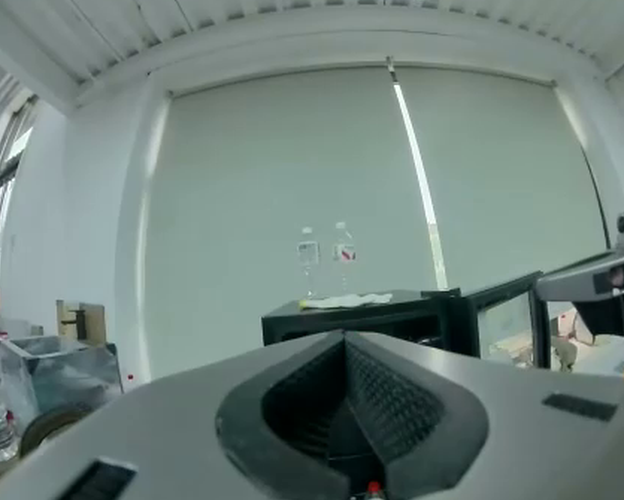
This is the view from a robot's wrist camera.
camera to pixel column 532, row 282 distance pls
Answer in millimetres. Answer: Estimated at 447 mm.
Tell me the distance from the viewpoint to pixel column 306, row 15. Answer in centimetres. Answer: Somewhere near 112.8 cm.
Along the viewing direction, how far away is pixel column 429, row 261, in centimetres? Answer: 114.6 cm.
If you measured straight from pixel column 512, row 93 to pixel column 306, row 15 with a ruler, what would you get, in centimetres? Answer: The distance is about 181.1 cm.
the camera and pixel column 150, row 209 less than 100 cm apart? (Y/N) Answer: N
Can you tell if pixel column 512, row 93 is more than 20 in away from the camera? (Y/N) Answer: Y
